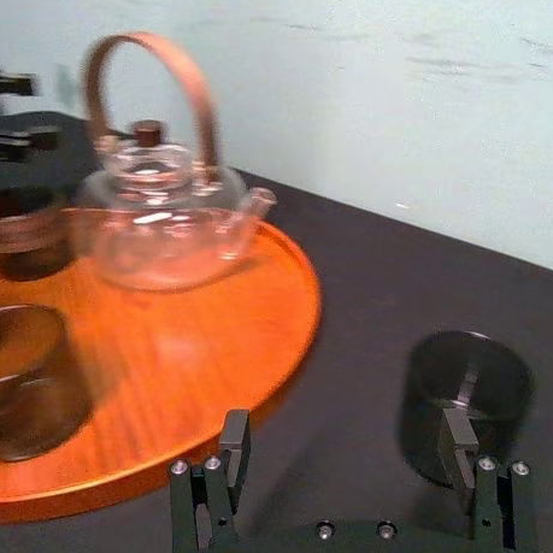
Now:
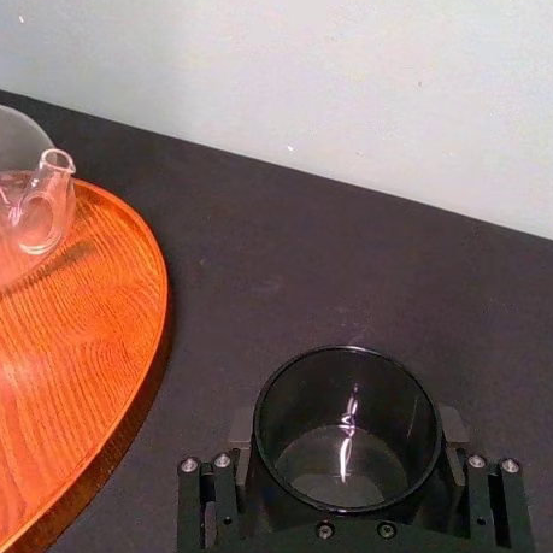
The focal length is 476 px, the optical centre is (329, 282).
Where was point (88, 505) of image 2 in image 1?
[266, 420]
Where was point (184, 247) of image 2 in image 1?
[321, 269]
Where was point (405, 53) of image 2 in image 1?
[504, 138]
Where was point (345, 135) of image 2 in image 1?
[449, 197]
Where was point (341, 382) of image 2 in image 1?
[451, 353]
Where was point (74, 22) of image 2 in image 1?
[248, 105]
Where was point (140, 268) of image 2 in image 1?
[293, 278]
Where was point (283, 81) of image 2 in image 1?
[405, 154]
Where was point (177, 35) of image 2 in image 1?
[327, 117]
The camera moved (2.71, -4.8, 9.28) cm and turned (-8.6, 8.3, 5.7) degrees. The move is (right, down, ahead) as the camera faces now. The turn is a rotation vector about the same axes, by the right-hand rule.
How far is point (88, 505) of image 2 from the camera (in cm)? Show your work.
In image 1: (266, 420)
Lens distortion: small
Without the rotation = (266, 420) rotated by (8.6, -8.3, -5.7) degrees = (208, 357)
Disparity in y = 357 − 505 = -148 px
Pixels from centre = 357 − 282 = 75 px
Depth = (focal length × move down − pixels from centre × move ahead) / disparity = (476 × (-4.8) − 75 × 9.28) / (-148) = (-2284.8 − 696) / (-148) = -2980.8 / (-148) = 20.1 cm
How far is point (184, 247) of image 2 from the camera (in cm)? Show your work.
In image 1: (321, 269)
Lens distortion: small
Without the rotation = (321, 269) rotated by (8.6, -8.3, -5.7) degrees = (246, 200)
Disparity in x = 246 − 184 = 62 px
Pixels from centre = 246 − 329 = -83 px
Depth = (focal length × move right − pixels from centre × move ahead) / disparity = (476 × 2.71 − (-83) × 9.28) / 62 = (1289.96 − (-770.24)) / 62 = 2060.2 / 62 = 33.2 cm
